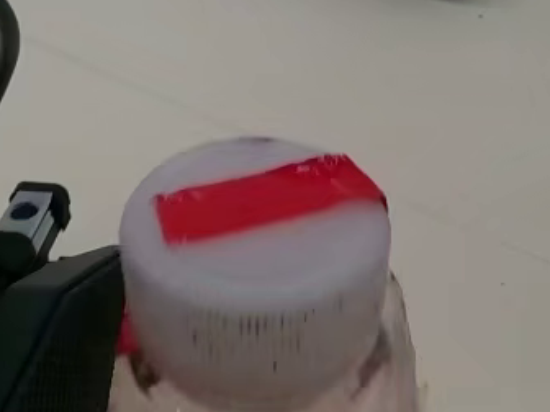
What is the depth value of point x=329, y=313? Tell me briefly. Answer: Maybe 9 centimeters.
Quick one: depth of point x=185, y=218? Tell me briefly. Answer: That's 9 centimeters.
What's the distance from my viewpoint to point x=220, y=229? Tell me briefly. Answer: I'd say 9 centimeters.
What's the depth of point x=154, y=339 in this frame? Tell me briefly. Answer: I'd estimate 9 centimeters.
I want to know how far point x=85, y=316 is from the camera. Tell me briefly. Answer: 8 centimeters, roughly.
